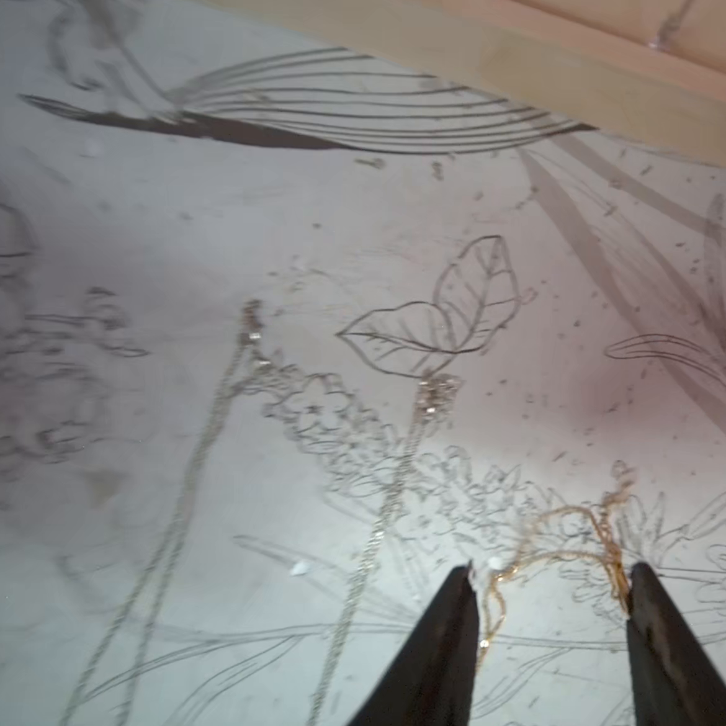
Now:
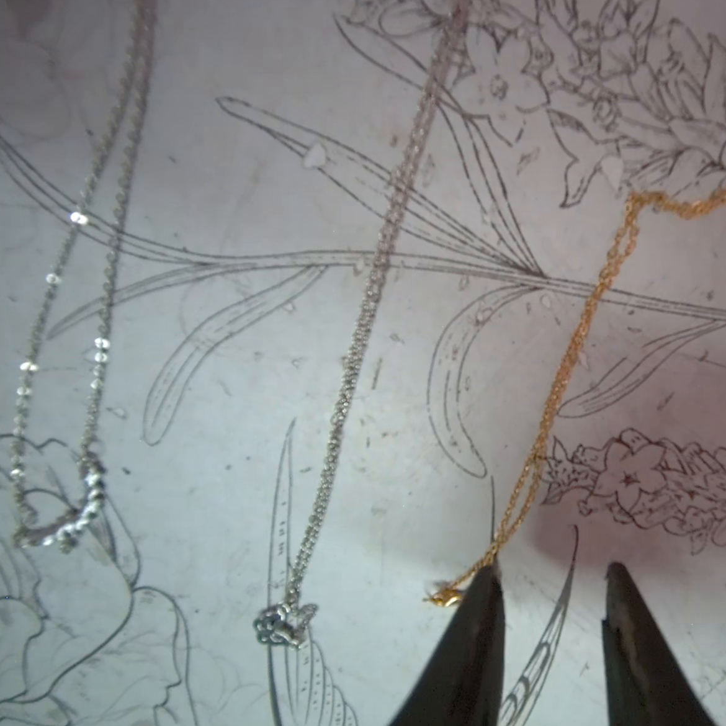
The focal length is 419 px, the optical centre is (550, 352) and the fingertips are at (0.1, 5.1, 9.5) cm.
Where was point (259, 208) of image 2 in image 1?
[257, 602]
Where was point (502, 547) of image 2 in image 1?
out of view
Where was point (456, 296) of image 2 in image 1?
[393, 647]
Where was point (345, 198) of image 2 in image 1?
[319, 592]
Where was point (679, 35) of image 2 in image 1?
[531, 489]
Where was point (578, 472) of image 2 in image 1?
out of view
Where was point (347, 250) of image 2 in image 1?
[318, 624]
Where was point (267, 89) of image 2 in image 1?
[270, 529]
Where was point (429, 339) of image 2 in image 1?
[373, 676]
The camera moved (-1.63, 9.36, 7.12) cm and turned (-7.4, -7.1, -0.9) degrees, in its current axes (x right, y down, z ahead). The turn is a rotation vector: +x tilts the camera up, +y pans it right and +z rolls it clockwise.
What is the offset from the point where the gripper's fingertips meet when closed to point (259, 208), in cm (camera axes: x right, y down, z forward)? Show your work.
Match in image 1: (257, 602)
Lens distortion: small, but non-square pixels can throw off triangulation
Estimated depth ≈ 10.0 cm
Right of the camera ≈ -6.9 cm
Down from the camera ≈ -3.2 cm
From the fingertips = (right, down, depth) - fingertips = (-6.9, -3.2, 10.0) - (0.1, 5.1, 9.5) = (-7.0, -8.3, 0.5) cm
Between the fingers? no
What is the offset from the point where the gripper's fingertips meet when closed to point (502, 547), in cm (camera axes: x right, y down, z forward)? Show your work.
Match in image 1: out of view, so can't triangulate
Estimated depth ≈ 11.4 cm
Right of the camera ≈ -1.3 cm
Down from the camera ≈ 4.9 cm
From the fingertips = (right, down, depth) - fingertips = (-1.3, 4.9, 11.4) - (0.1, 5.1, 9.5) = (-1.4, -0.2, 1.9) cm
Between the fingers? no
